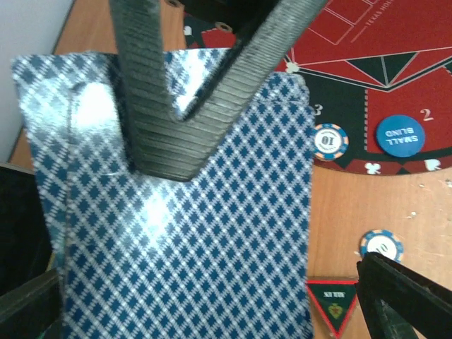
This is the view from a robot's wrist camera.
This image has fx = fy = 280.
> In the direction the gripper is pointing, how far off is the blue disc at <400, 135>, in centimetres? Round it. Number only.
22
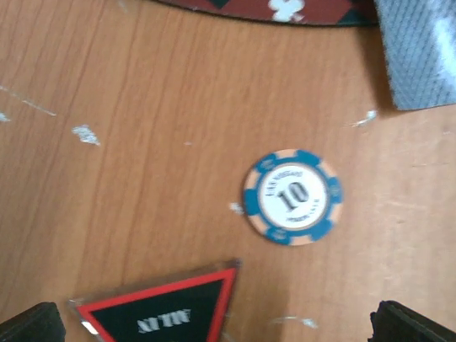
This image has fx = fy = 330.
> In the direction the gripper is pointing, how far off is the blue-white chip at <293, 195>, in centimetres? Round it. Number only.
5
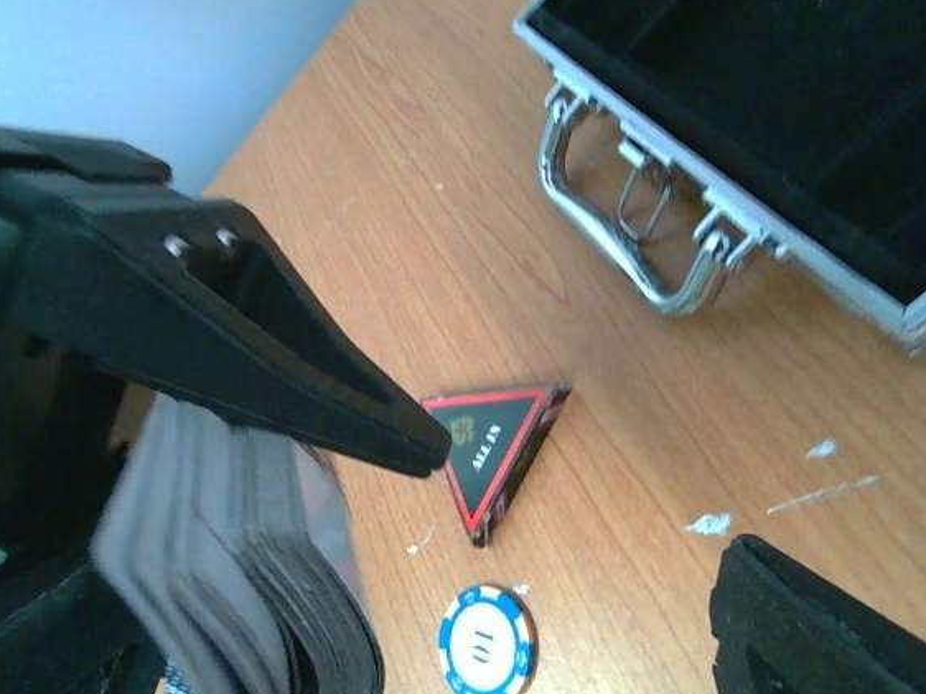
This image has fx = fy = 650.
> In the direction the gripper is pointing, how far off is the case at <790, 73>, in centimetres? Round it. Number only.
17
